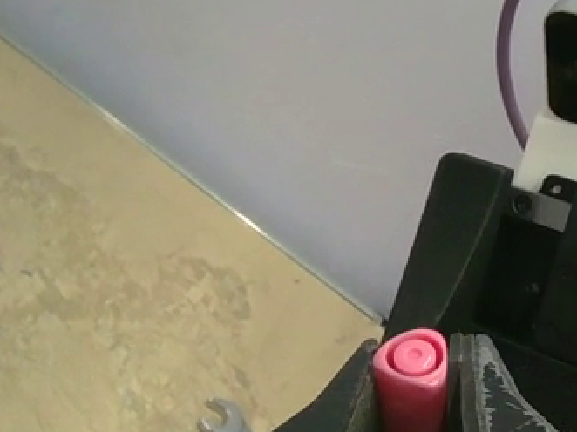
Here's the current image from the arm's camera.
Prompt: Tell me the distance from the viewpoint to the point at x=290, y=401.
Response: 23.9 in

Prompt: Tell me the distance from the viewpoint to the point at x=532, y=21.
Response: 24.8 in

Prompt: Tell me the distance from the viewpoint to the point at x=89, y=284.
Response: 22.9 in

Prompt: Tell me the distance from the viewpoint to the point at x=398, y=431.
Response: 5.0 in

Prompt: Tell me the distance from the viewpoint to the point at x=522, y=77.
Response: 25.8 in

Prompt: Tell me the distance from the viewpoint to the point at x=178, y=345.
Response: 23.0 in

